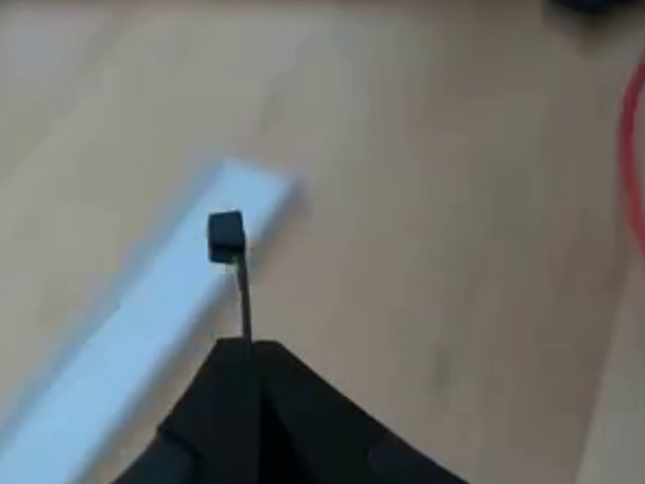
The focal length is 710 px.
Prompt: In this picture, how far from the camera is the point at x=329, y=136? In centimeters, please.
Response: approx. 34.0 cm

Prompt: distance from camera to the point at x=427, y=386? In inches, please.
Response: approx. 9.9 in

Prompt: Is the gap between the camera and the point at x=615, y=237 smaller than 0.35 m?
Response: yes

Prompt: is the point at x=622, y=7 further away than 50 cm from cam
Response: no

